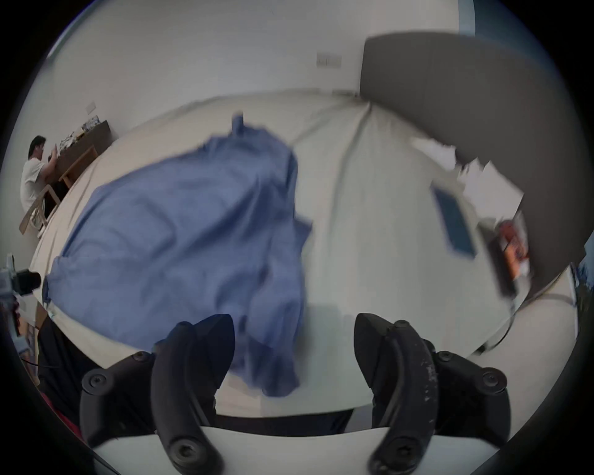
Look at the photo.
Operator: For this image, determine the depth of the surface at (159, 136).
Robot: 22.5 inches
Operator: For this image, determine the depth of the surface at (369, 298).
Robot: 7.4 inches
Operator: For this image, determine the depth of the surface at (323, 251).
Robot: 8.8 inches
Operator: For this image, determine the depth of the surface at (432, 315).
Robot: 6.7 inches
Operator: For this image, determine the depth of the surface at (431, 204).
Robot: 12.1 inches
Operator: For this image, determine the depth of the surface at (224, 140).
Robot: 14.3 inches
